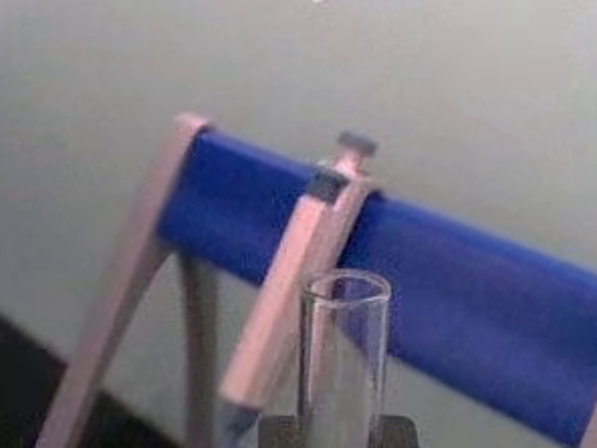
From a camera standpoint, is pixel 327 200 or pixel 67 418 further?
pixel 67 418

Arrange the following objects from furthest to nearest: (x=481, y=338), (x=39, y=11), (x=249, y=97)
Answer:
(x=39, y=11)
(x=249, y=97)
(x=481, y=338)

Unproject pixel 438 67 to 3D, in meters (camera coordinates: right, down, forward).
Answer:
(0.084, -0.094, 0.475)

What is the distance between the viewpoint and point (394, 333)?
1.196 ft

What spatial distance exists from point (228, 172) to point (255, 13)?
0.173m

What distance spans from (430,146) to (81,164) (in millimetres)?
346

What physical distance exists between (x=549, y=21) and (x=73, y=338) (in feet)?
1.620

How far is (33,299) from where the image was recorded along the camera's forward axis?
29.80 inches

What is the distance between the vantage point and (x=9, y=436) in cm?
59.7

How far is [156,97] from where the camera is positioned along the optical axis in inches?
24.87

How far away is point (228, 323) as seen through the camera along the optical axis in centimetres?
59.2

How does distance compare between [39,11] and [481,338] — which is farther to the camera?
[39,11]

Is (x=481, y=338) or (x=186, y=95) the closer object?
(x=481, y=338)

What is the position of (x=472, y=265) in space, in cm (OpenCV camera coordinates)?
(7.7, 1.8, 35.2)

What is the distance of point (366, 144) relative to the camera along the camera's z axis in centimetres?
37.0

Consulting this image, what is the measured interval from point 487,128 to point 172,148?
18.3 centimetres

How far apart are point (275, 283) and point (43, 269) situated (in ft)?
1.435

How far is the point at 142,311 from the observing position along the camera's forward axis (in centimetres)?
65.9

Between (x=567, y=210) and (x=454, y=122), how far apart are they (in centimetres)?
8.5

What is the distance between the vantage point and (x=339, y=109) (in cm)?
52.3

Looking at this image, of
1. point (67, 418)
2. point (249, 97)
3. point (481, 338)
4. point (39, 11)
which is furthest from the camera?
point (39, 11)

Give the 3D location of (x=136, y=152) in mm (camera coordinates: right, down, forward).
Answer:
(-133, -59, 651)

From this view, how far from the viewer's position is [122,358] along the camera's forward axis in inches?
26.68
